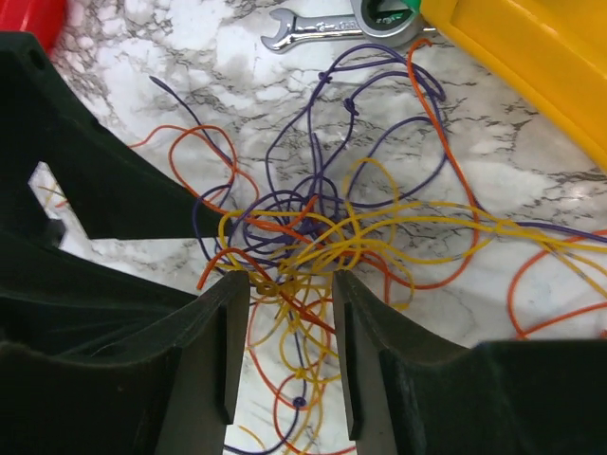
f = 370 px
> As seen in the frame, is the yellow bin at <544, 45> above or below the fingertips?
Above.
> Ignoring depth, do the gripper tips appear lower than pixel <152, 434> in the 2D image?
No.
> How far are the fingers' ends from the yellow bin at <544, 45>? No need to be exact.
Approximately 12 cm.
